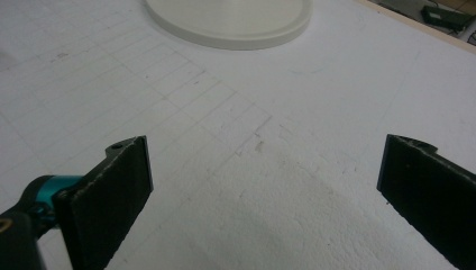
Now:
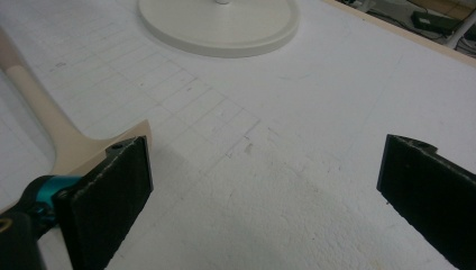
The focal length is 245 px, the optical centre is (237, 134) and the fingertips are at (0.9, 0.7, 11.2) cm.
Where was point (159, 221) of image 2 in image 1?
[165, 222]
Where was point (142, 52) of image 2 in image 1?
[147, 43]
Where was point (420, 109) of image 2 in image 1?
[439, 108]
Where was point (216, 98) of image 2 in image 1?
[224, 92]
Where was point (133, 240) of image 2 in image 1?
[137, 242]
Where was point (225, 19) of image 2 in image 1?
[233, 10]
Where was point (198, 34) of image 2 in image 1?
[205, 25]
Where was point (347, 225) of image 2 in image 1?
[364, 231]
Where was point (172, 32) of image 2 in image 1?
[178, 22]
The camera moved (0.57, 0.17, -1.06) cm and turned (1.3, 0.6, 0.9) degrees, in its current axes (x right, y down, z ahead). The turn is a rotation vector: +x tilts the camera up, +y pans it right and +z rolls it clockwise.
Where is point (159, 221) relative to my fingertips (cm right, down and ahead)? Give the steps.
Same point in image 1: (165, 222)
Lens distortion: small
Corrected for the turn = (165, 222) rotated by (-1.3, -0.6, -0.9) degrees = (163, 230)
Parallax in y = 230 - 221 = 9 px, too small to triangulate
Depth by eye ≈ 15.3 cm
Right of the camera = (x - centre x) * depth / focal length = (159 - 237) * 15.3 / 245 = -4.9 cm
Down from the camera = (y - centre y) * depth / focal length = (221 - 134) * 15.3 / 245 = 5.4 cm
Offset = (right, down, depth) - fingertips = (-4.9, 5.4, 15.3) - (0.9, 0.7, 11.2) = (-5.8, 4.7, 4.1) cm
Would closing now pinch that exact spot? no
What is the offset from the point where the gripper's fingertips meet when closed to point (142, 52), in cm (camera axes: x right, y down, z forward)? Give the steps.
Same point in image 1: (147, 43)
Lens distortion: small
Corrected for the turn = (147, 43) rotated by (-1.3, -0.6, -0.9) degrees = (143, 50)
Parallax in y = 50 - 52 = -2 px, too small to triangulate
Depth by eye ≈ 25.4 cm
Right of the camera ≈ -10.0 cm
Down from the camera ≈ -8.6 cm
Offset = (right, down, depth) - fingertips = (-10.0, -8.6, 25.4) - (0.9, 0.7, 11.2) = (-10.9, -9.3, 14.2) cm
Would closing now pinch that exact spot? no
